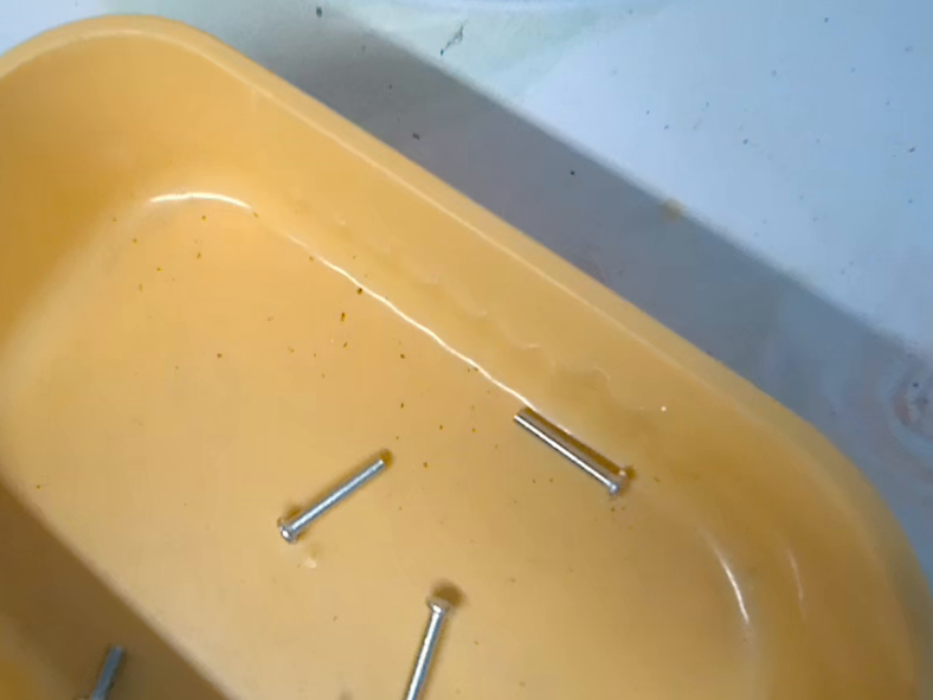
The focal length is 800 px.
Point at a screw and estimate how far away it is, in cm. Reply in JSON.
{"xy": [293, 522], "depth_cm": 22.0}
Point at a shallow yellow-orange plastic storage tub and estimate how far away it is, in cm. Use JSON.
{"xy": [150, 300], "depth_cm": 24.6}
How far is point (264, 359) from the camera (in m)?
0.24
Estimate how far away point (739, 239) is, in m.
0.23
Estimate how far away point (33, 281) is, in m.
0.24
